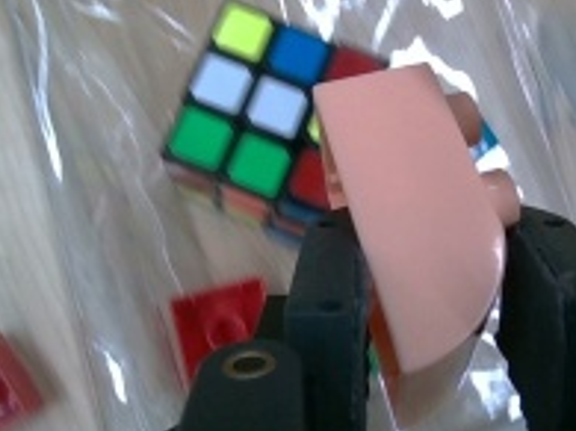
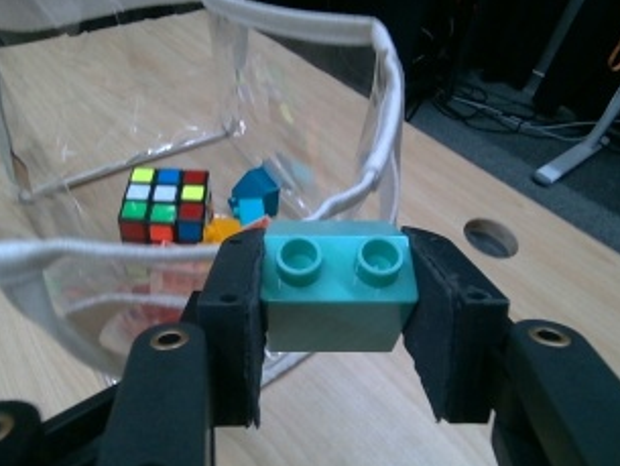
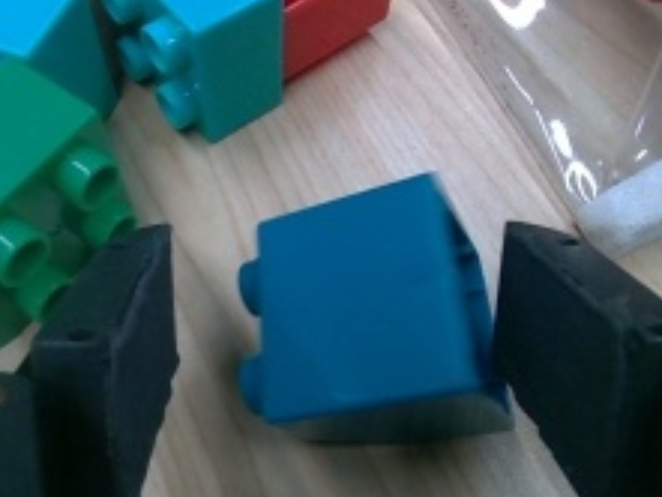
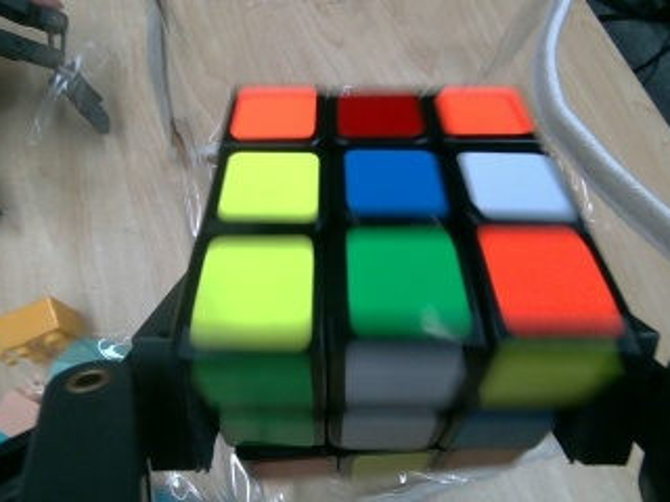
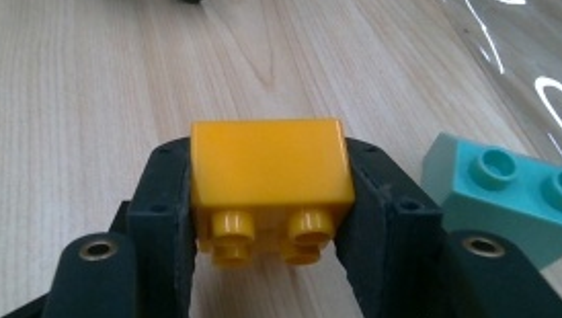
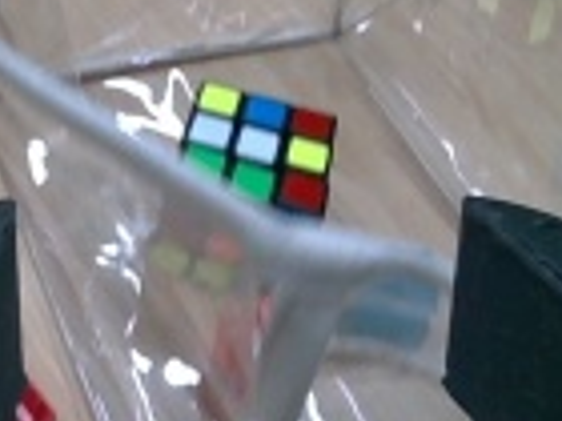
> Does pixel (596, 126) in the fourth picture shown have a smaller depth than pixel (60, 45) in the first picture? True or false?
False
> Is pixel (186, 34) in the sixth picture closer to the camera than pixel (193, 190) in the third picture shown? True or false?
False
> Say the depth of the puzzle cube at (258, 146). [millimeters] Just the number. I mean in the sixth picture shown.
326
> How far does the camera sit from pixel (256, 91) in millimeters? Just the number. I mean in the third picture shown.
129
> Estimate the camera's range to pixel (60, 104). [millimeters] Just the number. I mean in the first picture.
253
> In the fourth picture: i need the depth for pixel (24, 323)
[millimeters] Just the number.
232
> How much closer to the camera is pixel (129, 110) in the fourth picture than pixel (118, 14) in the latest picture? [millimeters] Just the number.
126
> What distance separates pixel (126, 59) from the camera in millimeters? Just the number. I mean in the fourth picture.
334
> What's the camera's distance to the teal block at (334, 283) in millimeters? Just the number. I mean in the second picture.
89
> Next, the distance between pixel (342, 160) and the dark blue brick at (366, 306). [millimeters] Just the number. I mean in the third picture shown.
50
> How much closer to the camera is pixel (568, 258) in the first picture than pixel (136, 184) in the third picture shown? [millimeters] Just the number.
47
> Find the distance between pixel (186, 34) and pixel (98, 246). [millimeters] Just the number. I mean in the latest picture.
149
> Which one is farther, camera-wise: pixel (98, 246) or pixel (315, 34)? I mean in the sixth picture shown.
pixel (315, 34)
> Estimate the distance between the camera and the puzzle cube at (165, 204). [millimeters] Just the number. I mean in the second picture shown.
296
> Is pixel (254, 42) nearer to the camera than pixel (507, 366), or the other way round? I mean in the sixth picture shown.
pixel (507, 366)
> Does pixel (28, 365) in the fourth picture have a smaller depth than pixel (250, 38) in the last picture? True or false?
True
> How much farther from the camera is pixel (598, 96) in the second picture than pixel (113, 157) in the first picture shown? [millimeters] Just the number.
1637
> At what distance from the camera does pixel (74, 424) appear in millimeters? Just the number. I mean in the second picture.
60
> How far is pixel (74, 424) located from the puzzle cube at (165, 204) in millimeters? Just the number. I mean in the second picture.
249
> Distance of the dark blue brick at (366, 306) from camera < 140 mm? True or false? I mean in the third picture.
True
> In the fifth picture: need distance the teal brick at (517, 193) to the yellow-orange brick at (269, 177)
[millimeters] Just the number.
62
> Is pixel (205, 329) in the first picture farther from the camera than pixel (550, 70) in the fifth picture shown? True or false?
True
